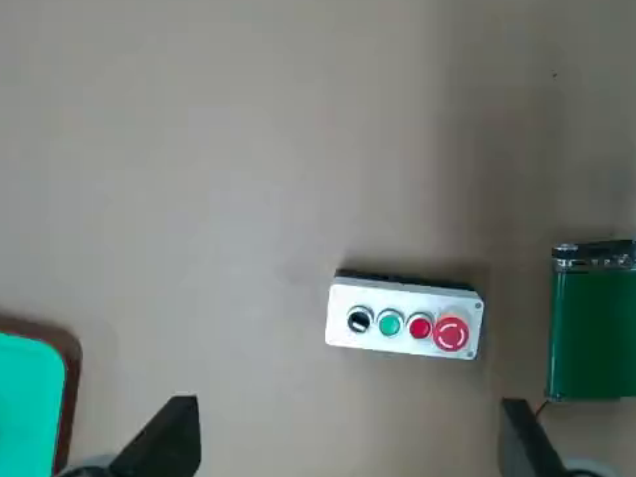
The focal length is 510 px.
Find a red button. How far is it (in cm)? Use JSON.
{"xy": [452, 331], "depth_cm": 54.7}
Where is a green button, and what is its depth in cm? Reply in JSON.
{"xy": [391, 324], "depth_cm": 55.3}
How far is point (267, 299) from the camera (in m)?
0.63
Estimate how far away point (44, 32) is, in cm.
56.5
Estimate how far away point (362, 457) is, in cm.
66.7
